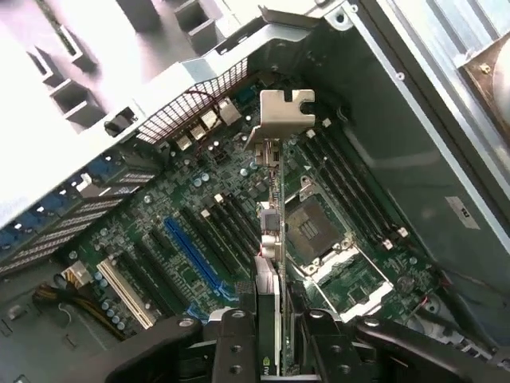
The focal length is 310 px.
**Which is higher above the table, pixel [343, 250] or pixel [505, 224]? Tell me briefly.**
It's pixel [505, 224].

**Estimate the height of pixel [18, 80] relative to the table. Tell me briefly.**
Its height is 0.0 cm.

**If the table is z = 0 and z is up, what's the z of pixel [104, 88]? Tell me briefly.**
Its height is 0.0 cm.

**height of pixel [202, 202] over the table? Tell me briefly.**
It's 2.0 cm up.

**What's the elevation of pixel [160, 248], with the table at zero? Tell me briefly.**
Its height is 1.9 cm.

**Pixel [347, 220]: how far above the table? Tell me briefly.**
Its height is 2.0 cm.

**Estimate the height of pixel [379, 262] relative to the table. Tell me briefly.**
It's 2.2 cm up.

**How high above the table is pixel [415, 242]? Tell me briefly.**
It's 2.6 cm up.

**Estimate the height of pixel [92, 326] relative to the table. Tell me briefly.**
It's 3.6 cm up.

